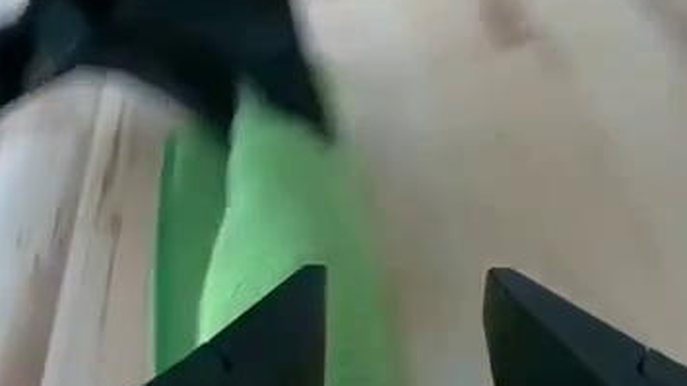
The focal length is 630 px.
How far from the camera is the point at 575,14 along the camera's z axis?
0.24m

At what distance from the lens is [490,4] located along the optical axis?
25.9 centimetres

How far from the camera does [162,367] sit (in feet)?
0.60

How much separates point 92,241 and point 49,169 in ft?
0.17

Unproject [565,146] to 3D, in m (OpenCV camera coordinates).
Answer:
(0.073, -0.015, 0.203)

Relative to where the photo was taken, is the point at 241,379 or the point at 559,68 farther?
the point at 559,68

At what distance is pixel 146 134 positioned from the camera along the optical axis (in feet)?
0.85

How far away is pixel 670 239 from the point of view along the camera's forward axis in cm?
17.3

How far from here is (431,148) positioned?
0.22 m

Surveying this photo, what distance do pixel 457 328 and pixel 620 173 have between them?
7.2 centimetres

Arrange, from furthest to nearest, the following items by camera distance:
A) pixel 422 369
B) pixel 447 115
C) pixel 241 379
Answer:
pixel 447 115 > pixel 422 369 > pixel 241 379

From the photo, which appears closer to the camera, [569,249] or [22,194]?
[569,249]

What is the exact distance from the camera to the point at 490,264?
0.18m

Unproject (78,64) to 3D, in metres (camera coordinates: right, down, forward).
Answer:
(-0.080, -0.039, 0.191)

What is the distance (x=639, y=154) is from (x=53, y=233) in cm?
20.6

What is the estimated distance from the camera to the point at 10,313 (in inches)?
8.46

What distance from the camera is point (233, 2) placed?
0.596ft

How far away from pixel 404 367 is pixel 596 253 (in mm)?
63

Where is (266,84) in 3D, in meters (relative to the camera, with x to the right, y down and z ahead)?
(-0.024, -0.034, 0.199)

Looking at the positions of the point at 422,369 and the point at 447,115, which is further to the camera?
the point at 447,115

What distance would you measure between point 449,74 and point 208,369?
189 millimetres

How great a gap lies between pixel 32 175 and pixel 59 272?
0.06 metres

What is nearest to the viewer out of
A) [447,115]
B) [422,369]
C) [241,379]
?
[241,379]
